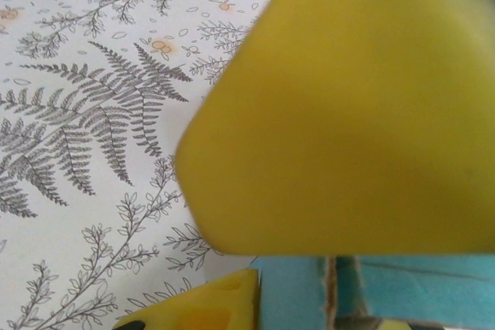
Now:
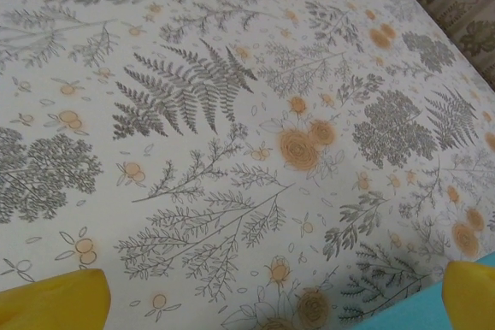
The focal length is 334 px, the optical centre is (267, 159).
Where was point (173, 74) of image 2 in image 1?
[44, 107]
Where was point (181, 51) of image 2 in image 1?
[58, 67]
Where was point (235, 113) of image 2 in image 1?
[161, 141]
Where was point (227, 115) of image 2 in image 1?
[148, 148]
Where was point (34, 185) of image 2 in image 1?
out of view
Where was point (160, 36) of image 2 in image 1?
[19, 52]
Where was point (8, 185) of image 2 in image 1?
out of view
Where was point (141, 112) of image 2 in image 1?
out of view
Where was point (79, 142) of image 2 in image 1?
out of view
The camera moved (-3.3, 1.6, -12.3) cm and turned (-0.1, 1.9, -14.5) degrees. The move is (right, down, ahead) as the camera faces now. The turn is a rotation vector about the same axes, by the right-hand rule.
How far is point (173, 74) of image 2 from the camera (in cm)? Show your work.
Match in image 1: (44, 107)
Lens distortion: small
Without the rotation = (44, 107) rotated by (0.1, -1.9, 14.5) degrees = (49, 48)
Disparity in x = 49 − 173 = -124 px
Pixels from centre = 49 − 267 = -218 px
Depth = (focal length × move right − pixels from centre × move ahead) ÷ disparity = (334 × (-3.3) − (-218) × (-12.3)) ÷ (-124) = (-1102.2 − 2681.4) ÷ (-124) = -3783.6 ÷ (-124) = 30.5 cm
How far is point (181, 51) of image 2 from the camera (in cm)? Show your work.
Match in image 1: (58, 67)
Lens distortion: small
Without the rotation = (58, 67) rotated by (0.1, -1.9, 14.5) degrees = (73, 13)
Disparity in x = 73 − 181 = -108 px
Pixels from centre = 73 − 267 = -194 px
Depth = (focal length × move right − pixels from centre × move ahead) ÷ disparity = (334 × (-3.3) − (-194) × (-12.3)) ÷ (-108) = (-1102.2 − 2386.2) ÷ (-108) = -3488.4 ÷ (-108) = 32.3 cm
